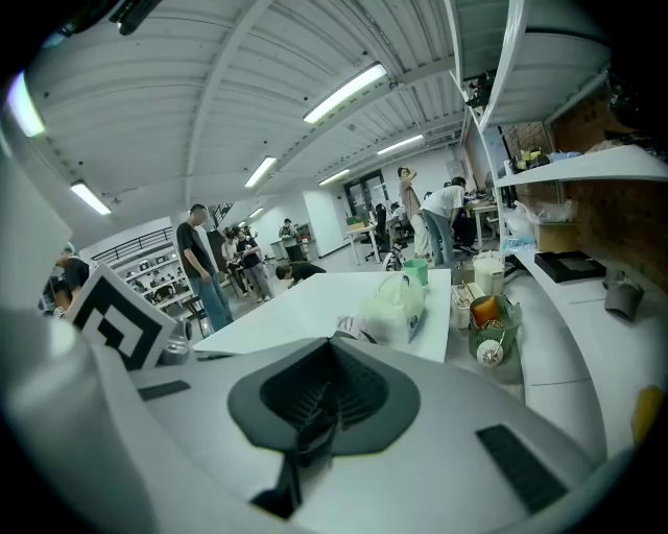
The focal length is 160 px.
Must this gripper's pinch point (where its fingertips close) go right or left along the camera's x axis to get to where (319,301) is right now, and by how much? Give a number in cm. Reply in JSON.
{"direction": "left", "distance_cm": 3.7}

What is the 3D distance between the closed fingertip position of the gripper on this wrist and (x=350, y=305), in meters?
0.326

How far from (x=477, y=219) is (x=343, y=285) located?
2317 millimetres

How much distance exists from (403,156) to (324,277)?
5.185 meters

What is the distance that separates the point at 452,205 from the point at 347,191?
160.76 inches

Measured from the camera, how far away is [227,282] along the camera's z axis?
3.638 m

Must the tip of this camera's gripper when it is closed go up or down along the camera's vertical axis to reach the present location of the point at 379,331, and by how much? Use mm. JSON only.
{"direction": "down", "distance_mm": 64}

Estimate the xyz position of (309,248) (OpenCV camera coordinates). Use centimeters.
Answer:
(-76.8, -46.4, 492.0)

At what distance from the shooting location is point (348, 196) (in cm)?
517.9

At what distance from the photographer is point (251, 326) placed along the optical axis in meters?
0.432

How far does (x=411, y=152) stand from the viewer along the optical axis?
3876mm

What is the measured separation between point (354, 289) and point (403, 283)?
0.791 ft

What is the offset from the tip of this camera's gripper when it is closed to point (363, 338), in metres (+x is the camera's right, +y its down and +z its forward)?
(0.049, 0.054, 0.103)

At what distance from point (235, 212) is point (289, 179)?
245.5 centimetres

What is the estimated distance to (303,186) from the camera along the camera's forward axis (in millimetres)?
4510

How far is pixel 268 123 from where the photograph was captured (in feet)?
6.185

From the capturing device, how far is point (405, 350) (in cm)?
21.9

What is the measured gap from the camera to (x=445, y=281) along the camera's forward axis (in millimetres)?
370

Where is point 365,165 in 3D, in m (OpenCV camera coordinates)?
(0.978, -3.002, 4.320)

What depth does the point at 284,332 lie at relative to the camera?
37.4 centimetres

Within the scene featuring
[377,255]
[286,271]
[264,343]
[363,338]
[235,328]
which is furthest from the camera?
[377,255]

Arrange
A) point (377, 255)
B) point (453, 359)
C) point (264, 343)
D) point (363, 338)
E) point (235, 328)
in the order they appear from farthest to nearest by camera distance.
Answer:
1. point (377, 255)
2. point (453, 359)
3. point (235, 328)
4. point (264, 343)
5. point (363, 338)

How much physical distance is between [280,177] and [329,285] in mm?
4530

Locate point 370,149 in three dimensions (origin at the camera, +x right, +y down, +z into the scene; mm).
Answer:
(987, -3106, 3703)

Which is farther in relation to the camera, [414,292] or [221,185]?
[221,185]

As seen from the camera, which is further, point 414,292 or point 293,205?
point 293,205

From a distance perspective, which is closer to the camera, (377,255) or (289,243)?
(377,255)
